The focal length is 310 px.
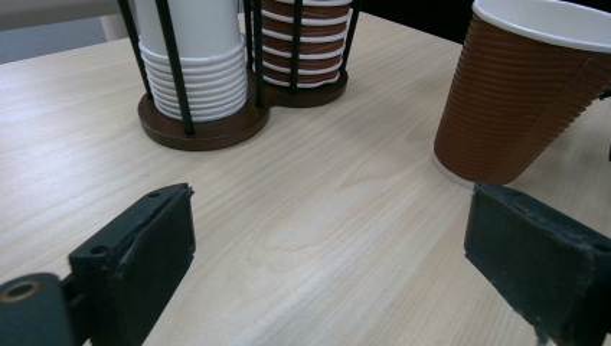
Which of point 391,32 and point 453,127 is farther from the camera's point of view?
point 391,32

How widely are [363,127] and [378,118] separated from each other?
22 millimetres

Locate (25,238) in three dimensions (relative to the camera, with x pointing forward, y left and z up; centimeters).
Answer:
(17.1, 15.4, -3.6)

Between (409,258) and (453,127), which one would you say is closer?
(409,258)

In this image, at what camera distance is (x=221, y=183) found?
0.212 metres

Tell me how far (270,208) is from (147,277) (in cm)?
13.2

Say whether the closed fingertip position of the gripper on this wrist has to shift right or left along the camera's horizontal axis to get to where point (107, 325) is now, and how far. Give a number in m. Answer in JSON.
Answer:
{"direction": "left", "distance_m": 0.047}

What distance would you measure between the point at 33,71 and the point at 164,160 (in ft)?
0.673

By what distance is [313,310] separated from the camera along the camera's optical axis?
155 millimetres

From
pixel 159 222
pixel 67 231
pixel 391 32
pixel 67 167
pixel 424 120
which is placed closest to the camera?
pixel 159 222

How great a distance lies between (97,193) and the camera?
19.7 centimetres

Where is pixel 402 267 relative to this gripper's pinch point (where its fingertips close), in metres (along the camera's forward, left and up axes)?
(0.063, -0.045, -0.046)

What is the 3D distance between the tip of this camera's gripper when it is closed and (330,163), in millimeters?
123

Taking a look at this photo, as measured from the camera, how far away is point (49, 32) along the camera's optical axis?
1.758 metres

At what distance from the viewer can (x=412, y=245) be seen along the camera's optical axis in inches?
7.36

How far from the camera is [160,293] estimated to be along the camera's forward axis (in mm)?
74

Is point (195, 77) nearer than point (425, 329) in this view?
No

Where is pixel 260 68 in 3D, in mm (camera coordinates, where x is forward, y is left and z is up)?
(243, 35, 81)

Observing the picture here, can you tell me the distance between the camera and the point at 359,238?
188 millimetres

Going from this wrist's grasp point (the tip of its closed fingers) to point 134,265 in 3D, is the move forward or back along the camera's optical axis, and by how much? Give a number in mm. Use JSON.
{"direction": "back", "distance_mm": 50}

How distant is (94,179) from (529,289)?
0.235 metres

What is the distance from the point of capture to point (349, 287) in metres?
0.165

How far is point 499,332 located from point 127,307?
0.169 m

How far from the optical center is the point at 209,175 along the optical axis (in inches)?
8.56

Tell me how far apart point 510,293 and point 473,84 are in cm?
15.0

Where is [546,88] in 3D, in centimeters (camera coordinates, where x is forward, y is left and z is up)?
(16.8, -13.1, 4.6)

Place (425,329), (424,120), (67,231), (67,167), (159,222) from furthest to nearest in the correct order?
(424,120), (67,167), (67,231), (425,329), (159,222)
